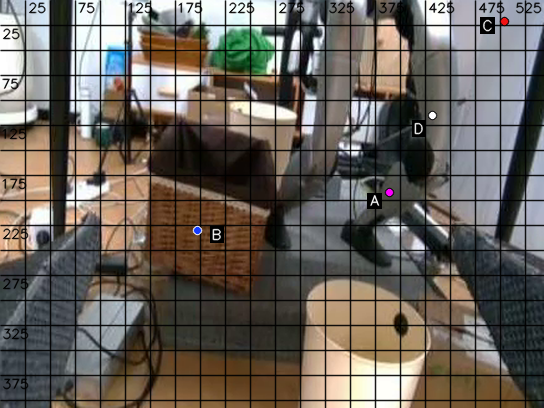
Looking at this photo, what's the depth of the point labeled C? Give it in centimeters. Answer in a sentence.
The point labeled C is at a depth of 196.1 centimetres.
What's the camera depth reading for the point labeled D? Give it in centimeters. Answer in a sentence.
The camera sees the point labeled D at a depth of 112.6 centimetres.
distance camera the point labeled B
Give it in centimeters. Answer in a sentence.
The estimated depth of the point labeled B from the camera is 100.8 centimetres.
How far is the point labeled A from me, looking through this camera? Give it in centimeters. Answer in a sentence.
Judging by eye, the point labeled A is 125.7 centimetres from the camera.
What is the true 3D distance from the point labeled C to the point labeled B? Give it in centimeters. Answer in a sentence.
In the real scene, the point labeled C and the point labeled B are separated by 170.5 centimetres, point to point.
